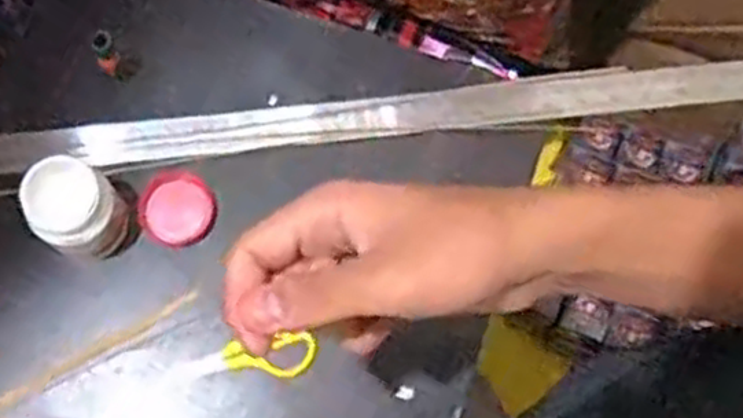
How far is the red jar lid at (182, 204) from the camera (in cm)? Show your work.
Edge pixels: (137, 209), (217, 209)
Real size ≈ 5.7 cm
Size in the image = 217 − 137 = 80 px
Focal length ≈ 930 px
Depth = focal length × real size ÷ size in the image = 930 × 5.7 ÷ 80 = 66.3 cm
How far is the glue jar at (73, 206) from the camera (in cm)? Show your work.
Edge pixels: (19, 207), (128, 207)
Real size ≈ 7.4 cm
Size in the image = 128 − 19 = 109 px
Depth = focal length × real size ÷ size in the image = 930 × 7.4 ÷ 109 = 63.1 cm
